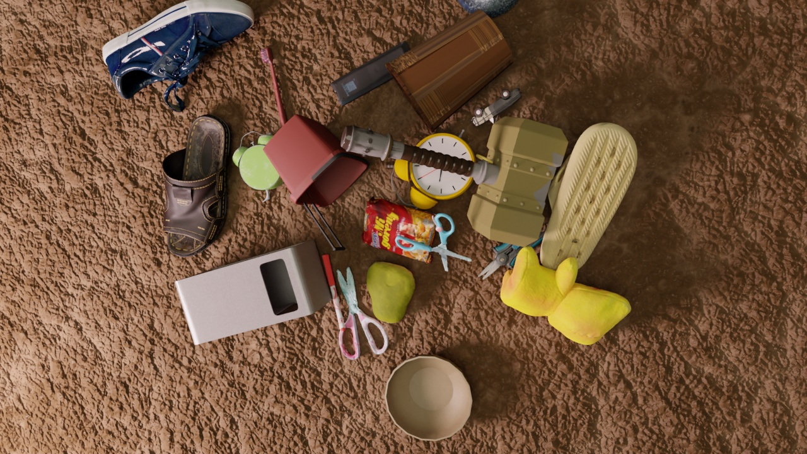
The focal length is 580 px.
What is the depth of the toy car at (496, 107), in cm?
95.4
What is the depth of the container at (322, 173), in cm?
96.5
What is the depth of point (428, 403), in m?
0.997
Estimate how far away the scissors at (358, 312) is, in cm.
104.8
